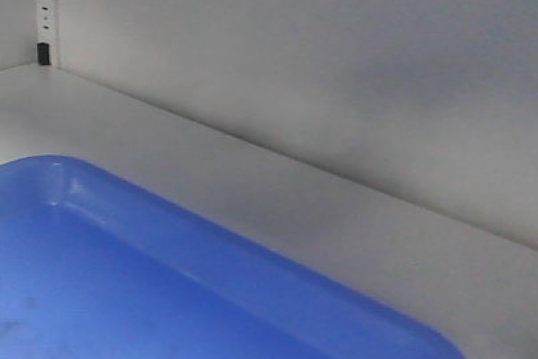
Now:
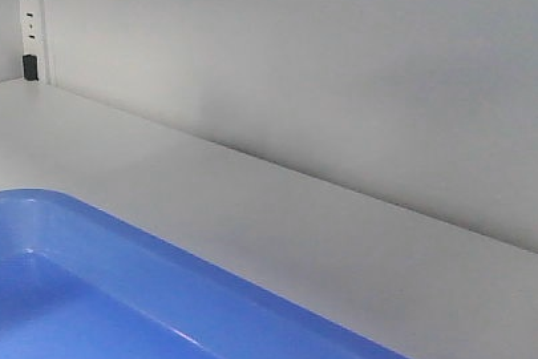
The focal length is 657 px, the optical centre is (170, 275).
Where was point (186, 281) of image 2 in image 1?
[176, 225]
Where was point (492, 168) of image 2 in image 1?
[417, 149]
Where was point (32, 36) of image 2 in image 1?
[46, 27]
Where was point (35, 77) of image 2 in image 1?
[47, 62]
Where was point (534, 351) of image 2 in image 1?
[430, 284]
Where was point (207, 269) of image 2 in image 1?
[192, 217]
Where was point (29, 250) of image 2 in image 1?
[53, 203]
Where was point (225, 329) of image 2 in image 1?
[203, 260]
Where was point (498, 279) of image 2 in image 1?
[414, 235]
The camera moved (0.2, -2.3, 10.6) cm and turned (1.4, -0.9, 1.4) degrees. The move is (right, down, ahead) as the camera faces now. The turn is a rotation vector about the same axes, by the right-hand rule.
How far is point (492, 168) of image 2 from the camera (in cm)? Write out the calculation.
In image 1: (417, 149)
Lens distortion: small
With the camera's turn undone = (417, 149) rotated by (-1.4, 0.9, -1.4) degrees = (425, 159)
Disparity in x = 425 - 492 = -67 px
Pixels from centre = 425 - 170 = 255 px
Depth = (focal length * move right - pixels from centre * move ahead) / disparity = (657 * 0.2 - 255 * 10.6) / (-67) = (131.4 - 2703) / (-67) = -2571.6 / (-67) = 38.4 cm
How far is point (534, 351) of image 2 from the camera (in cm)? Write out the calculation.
In image 1: (430, 284)
Lens distortion: small
With the camera's turn undone = (430, 284) rotated by (-1.4, 0.9, -1.4) degrees = (442, 294)
Disparity in x = 442 - 534 = -92 px
Pixels from centre = 442 - 170 = 272 px
Depth = (focal length * move right - pixels from centre * move ahead) / disparity = (657 * 0.2 - 272 * 10.6) / (-92) = (131.4 - 2883.2) / (-92) = -2751.8 / (-92) = 29.9 cm
